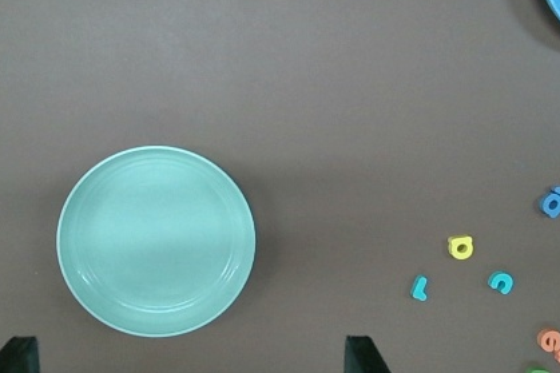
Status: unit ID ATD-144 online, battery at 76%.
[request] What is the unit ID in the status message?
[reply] The unit ID is ATD-144.
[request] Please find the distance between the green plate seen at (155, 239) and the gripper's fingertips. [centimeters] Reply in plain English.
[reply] 38.2 cm from the fingertips.
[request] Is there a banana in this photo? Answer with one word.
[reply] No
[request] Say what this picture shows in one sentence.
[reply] An empty teal plate lies on a grey surface, with several small colourful letter-shaped pieces off to the right.
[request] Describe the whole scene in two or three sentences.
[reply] A round, empty turquoise plate sits on the left side of a plain grey surface. Small letter-like pieces in yellow, blue and orange are scattered on the right, with a bit of green at the bottom edge. Two dark gripper fingers show along the bottom, and part of a blue object is cut off at the top right corner.
